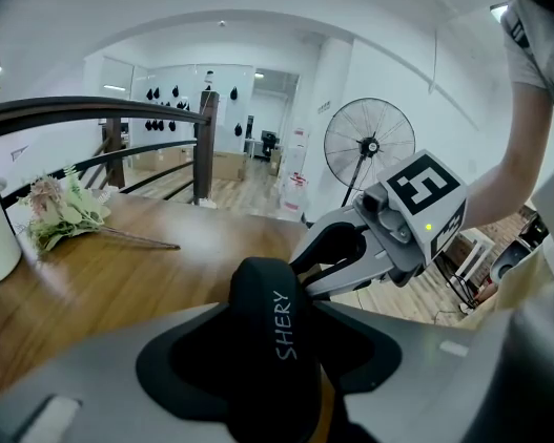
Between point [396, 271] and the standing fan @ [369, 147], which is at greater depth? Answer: The standing fan @ [369, 147].
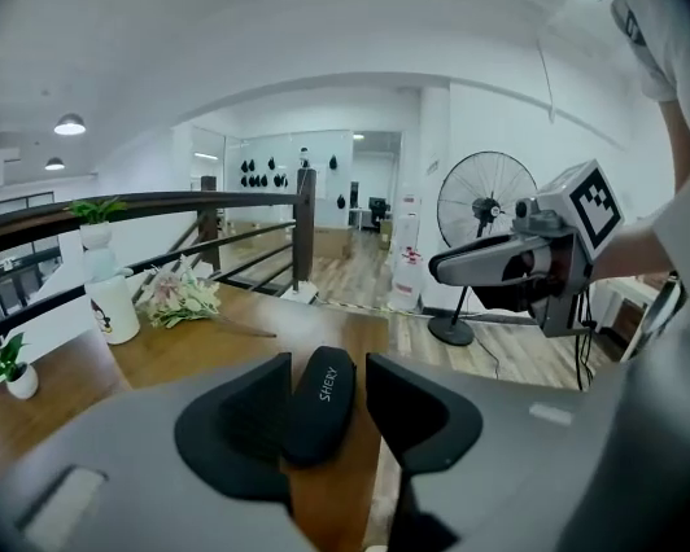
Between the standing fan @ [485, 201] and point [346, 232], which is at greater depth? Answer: Point [346, 232].
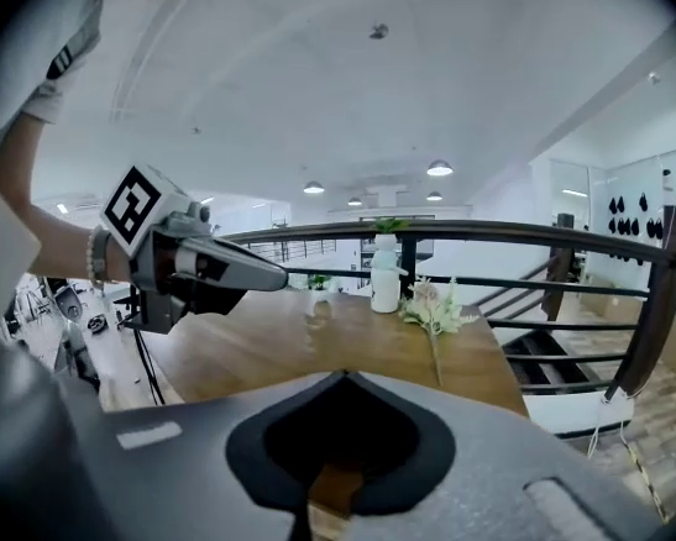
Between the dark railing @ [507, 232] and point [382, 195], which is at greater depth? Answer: Point [382, 195].
